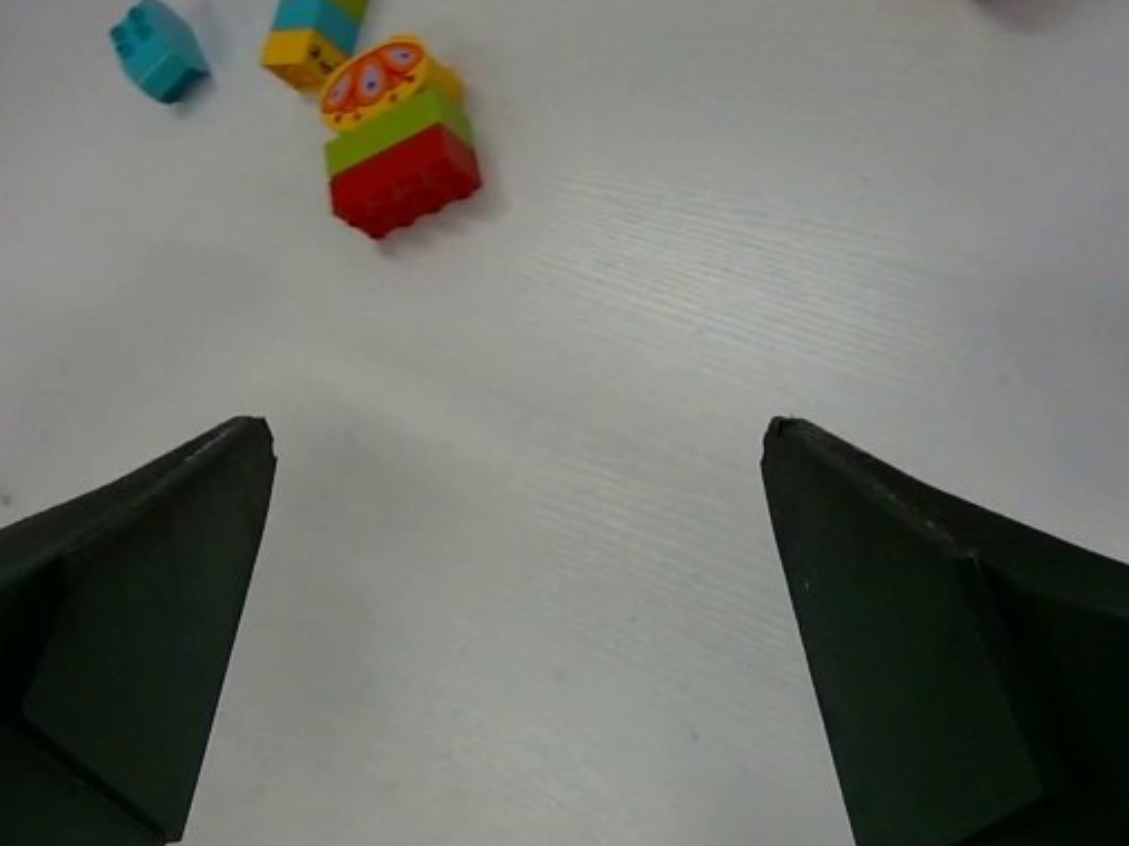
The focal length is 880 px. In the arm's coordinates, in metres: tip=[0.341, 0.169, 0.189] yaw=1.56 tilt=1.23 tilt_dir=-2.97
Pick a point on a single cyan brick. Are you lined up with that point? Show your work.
Single cyan brick: at (159, 47)
Where the gripper would land if lowered vertically: (767, 526)
Error right in the picture: about -0.302 m
Error up in the picture: about 0.274 m
Picture right, in the arm's axes = (cos(yaw), sin(yaw)) = (cos(1.56), sin(1.56)) = (0.011, 1.000)
Picture up, in the arm's axes = (-sin(yaw), cos(yaw)) = (-1.000, 0.011)
Move = error right * picture right + error up * picture up = -0.302 * (0.011, 1.000) + 0.274 * (-1.000, 0.011) = (-0.277, -0.299) m
Target = tip + move = (0.341, 0.169) + (-0.277, -0.299) = (0.064, -0.130) m
Length of the move = sqrt((-0.277)^2 + (-0.299)^2) = 0.408 m
Lined up (within 0.02 m)? 0.408 >= 0.02, so no
